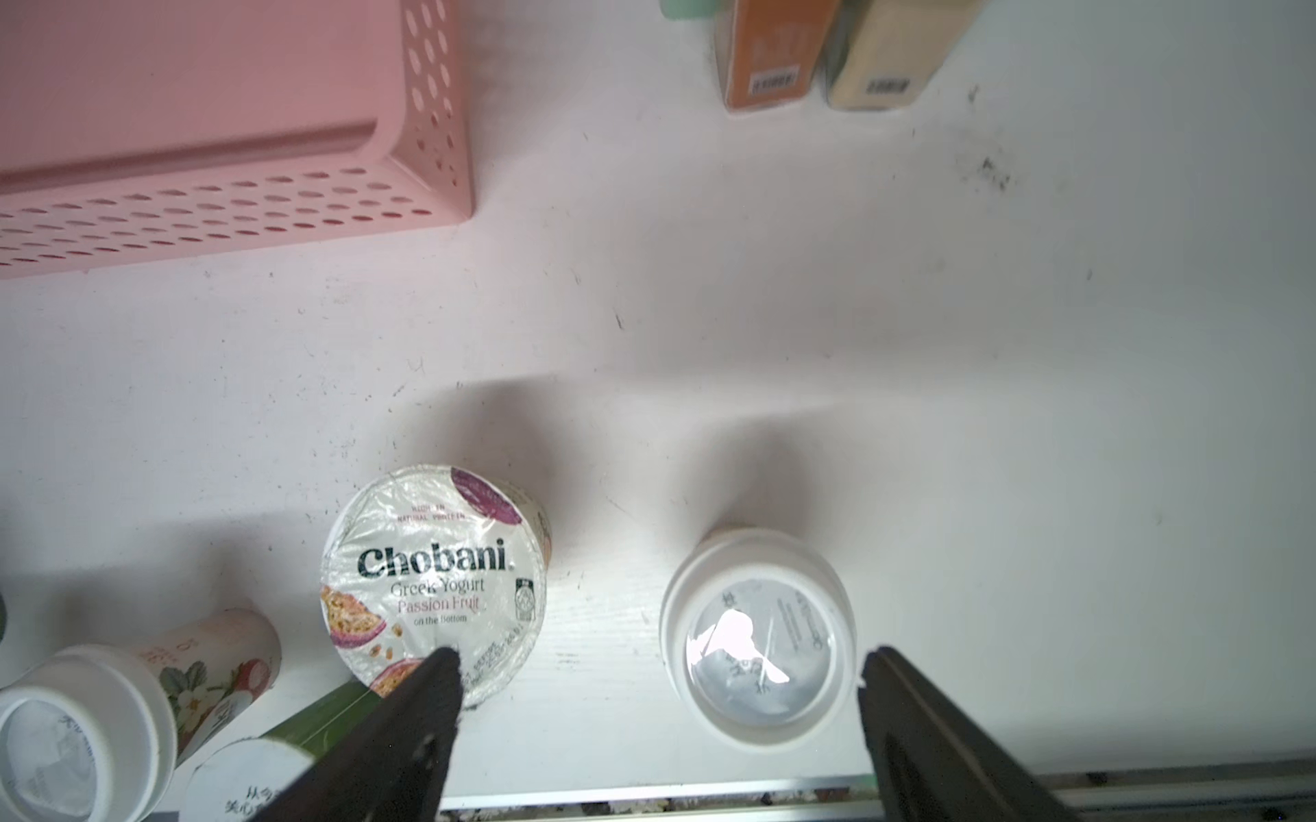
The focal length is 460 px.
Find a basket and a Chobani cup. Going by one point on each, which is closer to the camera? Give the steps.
Basket: pixel (212, 127), depth ≈ 24.8 cm
Chobani cup: pixel (441, 540), depth ≈ 19.2 cm
Compare the depths: 19.2 < 24.8
Closer to the camera: Chobani cup
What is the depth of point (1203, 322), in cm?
22.7
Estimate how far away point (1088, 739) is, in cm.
23.2
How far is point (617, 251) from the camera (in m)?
0.240
